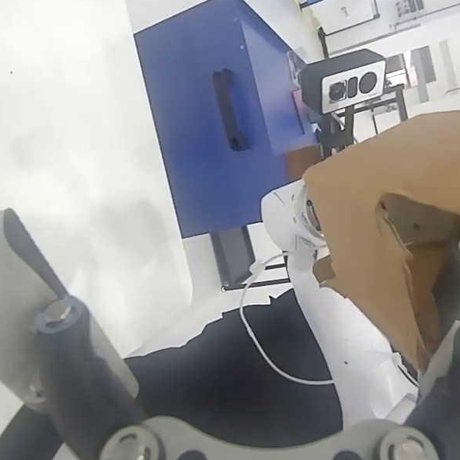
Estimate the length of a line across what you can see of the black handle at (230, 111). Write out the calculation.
Real span ≈ 14.1 cm
Endpoints: (220, 70), (240, 151)
Span in pixels = √((240 - 220)² + (151 - 70)²) = 83 px
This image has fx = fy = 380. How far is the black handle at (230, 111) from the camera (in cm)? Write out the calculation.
Depth = focal length · real span / span in pixels = 380 · 14.1 / 83 = 64.6 cm
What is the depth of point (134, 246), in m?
0.50
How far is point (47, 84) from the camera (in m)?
0.42
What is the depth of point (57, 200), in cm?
40.4
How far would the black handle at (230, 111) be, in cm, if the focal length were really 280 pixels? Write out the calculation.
Depth = focal length · real span / span in pixels = 280 · 14.1 / 83 = 47.6 cm
